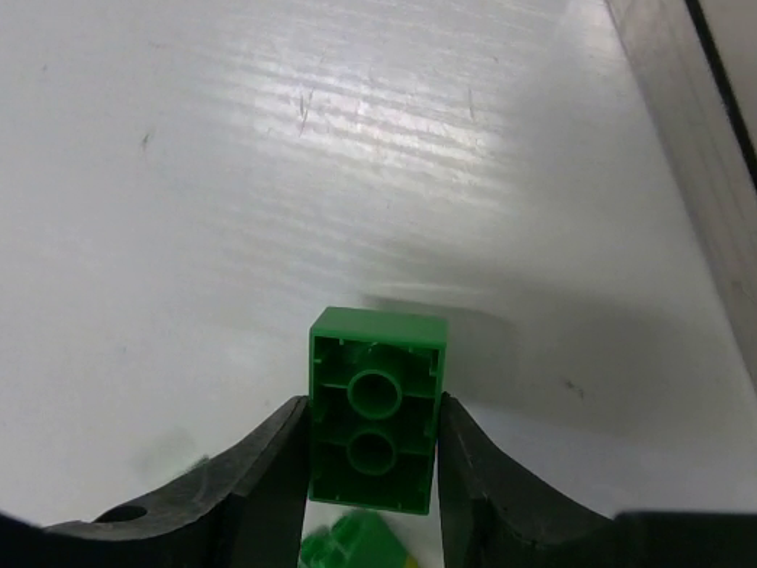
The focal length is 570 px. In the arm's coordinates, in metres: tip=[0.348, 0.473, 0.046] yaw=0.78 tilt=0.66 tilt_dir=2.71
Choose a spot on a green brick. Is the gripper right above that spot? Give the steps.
Green brick: pixel (374, 360)
Going straight down, the gripper lands at: (373, 410)
Offset right in the image ≈ 0.006 m
Offset up in the image ≈ 0.018 m
Image right, in the arm's axes = (cos(yaw), sin(yaw)) = (cos(0.78), sin(0.78)) = (0.711, 0.703)
Image up, in the arm's axes = (-sin(yaw), cos(yaw)) = (-0.703, 0.711)
Move = offset right * image right + offset up * image up = 0.006 * (0.711, 0.703) + 0.018 * (-0.703, 0.711) = (-0.008, 0.017) m
Target = tip + move = (0.348, 0.473) + (-0.008, 0.017) = (0.340, 0.490) m
Distance to move = sqrt((-0.008)^2 + 0.017^2) = 0.019 m
Lined up (within 0.02 m)? 0.019 < 0.02, so yes
